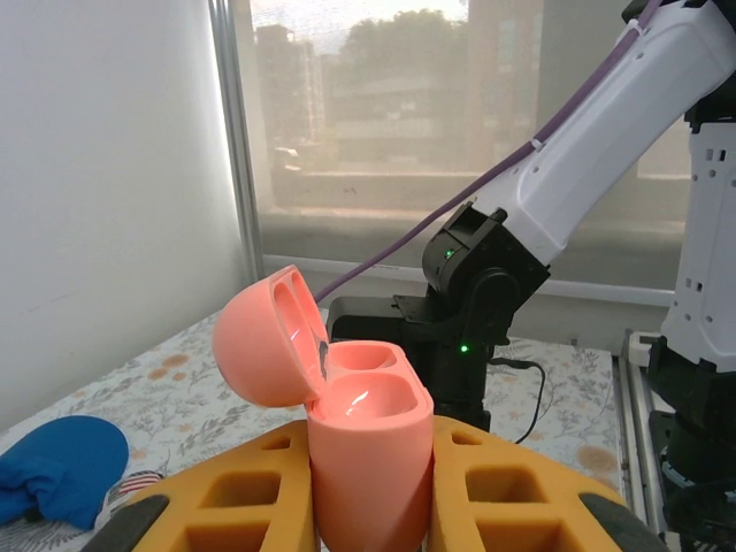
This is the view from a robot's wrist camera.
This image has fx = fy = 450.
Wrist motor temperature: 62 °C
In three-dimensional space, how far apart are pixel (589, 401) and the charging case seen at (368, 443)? 59.5cm
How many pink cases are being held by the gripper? The gripper is holding one pink case.
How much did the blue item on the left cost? Can't tell from the photo.
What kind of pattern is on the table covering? It has a floral and leafy pattern on a pale background.
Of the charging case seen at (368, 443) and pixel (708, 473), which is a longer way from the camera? pixel (708, 473)
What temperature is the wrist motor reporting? The wrist motor is reporting 62 °C.
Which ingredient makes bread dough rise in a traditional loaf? Yeast.
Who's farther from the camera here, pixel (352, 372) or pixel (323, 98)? pixel (323, 98)
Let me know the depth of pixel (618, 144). 29.4cm
